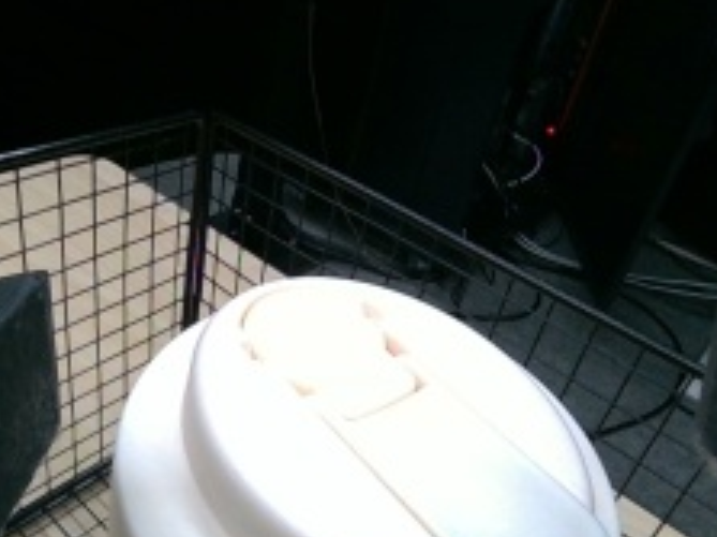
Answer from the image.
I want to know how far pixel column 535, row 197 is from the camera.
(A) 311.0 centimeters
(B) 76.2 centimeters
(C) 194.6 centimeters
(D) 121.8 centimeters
C

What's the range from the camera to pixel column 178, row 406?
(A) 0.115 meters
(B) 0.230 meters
A

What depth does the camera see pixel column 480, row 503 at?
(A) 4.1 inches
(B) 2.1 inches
A

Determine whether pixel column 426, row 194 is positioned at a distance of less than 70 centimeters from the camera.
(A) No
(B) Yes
A

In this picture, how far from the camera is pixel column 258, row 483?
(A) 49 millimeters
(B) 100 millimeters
B

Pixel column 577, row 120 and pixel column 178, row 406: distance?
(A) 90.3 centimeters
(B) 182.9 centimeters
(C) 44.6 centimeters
B

